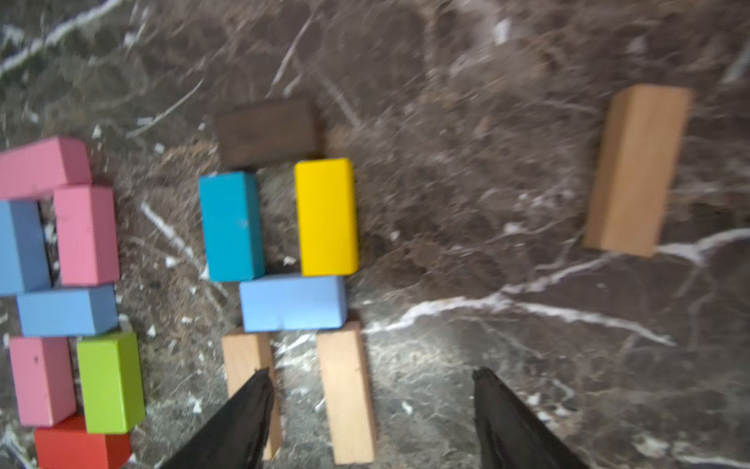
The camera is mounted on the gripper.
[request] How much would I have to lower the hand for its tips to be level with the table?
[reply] I'd estimate 68 mm.
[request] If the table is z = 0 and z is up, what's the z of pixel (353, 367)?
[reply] Its height is 15 mm.
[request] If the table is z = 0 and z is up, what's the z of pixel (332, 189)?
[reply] Its height is 16 mm.
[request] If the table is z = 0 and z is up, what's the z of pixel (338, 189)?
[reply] Its height is 16 mm.
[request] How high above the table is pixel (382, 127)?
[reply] Its height is 0 mm.
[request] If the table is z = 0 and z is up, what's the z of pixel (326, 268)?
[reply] It's 15 mm up.
